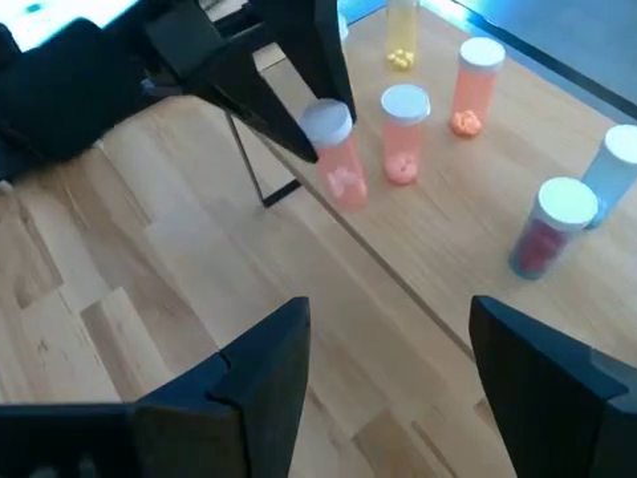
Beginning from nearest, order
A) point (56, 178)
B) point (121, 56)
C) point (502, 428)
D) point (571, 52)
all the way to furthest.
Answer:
point (502, 428) < point (121, 56) < point (56, 178) < point (571, 52)

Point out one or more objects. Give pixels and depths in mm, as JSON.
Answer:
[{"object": "pink bottle", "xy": [340, 167], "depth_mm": 236}, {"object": "shelf", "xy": [481, 266], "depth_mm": 241}]

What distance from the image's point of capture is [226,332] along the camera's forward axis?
0.397m

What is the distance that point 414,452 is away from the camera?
32.6cm

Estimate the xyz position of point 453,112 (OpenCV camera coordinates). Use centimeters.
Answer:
(9.4, -8.8, 29.2)

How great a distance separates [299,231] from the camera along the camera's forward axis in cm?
44.4

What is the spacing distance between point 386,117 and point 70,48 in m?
0.150

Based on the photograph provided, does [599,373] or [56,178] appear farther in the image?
[56,178]

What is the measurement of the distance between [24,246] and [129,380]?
20.5cm

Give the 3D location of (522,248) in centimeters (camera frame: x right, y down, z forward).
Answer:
(11.1, 0.5, 22.4)

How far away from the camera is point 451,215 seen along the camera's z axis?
0.262 meters

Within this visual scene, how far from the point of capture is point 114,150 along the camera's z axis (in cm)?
53.5

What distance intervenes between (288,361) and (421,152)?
0.239 m

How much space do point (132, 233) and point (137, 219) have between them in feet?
0.055

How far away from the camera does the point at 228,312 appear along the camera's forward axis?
406 mm

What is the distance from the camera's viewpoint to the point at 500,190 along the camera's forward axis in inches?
10.56

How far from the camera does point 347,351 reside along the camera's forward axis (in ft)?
1.227

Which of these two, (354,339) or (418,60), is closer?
(418,60)
